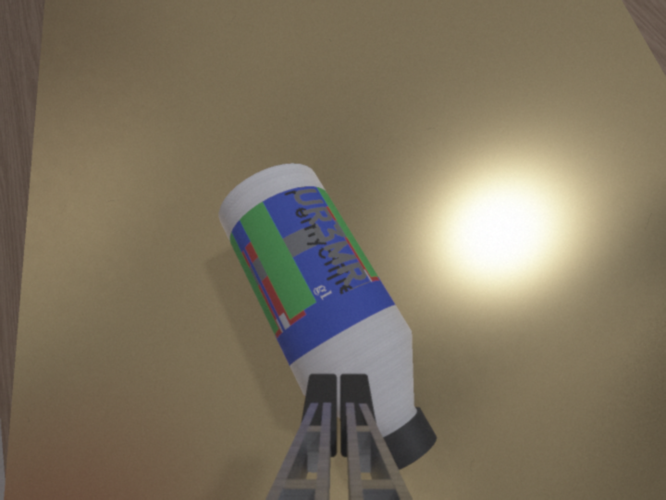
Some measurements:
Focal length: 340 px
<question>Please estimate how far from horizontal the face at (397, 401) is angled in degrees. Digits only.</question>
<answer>39</answer>
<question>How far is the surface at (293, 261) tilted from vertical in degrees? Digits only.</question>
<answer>86</answer>
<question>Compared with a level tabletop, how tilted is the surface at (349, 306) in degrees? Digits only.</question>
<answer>18</answer>
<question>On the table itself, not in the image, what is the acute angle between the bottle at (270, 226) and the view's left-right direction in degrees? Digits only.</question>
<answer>61</answer>
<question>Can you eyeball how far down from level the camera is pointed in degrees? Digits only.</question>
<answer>73</answer>
